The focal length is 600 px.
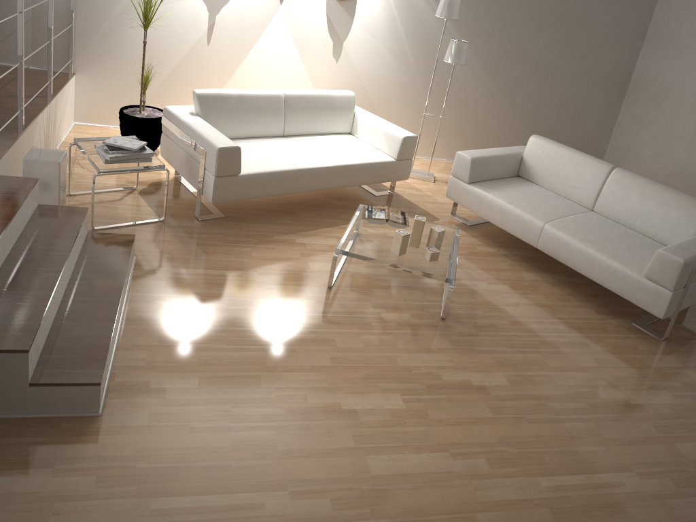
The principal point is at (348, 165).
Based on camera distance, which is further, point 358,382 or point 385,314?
point 385,314

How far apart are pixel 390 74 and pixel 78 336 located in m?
3.95

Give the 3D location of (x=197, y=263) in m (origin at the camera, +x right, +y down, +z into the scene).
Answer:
(-0.88, 0.57, 3.48)

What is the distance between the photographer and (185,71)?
534cm

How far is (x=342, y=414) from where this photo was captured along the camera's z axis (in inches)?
100

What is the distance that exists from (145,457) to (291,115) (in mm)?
2947

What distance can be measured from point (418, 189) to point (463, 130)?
1.19 meters

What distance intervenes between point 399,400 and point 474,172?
2.20 m

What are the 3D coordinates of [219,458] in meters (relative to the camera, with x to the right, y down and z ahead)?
(-0.48, 1.10, 2.23)

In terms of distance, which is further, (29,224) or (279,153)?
(279,153)

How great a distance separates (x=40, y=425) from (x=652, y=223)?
3752 mm

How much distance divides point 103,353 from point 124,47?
11.1 ft

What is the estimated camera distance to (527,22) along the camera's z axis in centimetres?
587

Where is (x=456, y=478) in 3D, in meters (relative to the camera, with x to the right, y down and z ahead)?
(0.43, 1.23, 2.34)

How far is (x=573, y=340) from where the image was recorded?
11.3 feet

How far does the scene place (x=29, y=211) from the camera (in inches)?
118

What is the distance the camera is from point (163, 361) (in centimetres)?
266

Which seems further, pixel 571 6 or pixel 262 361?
pixel 571 6

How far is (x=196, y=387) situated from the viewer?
255 cm

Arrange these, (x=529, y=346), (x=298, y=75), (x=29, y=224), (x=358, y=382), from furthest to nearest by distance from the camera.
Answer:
(x=298, y=75) > (x=529, y=346) > (x=29, y=224) > (x=358, y=382)

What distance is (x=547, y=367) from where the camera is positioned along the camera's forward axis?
314 cm

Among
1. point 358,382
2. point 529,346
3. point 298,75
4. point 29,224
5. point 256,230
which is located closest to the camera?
point 358,382

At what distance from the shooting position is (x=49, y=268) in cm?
265
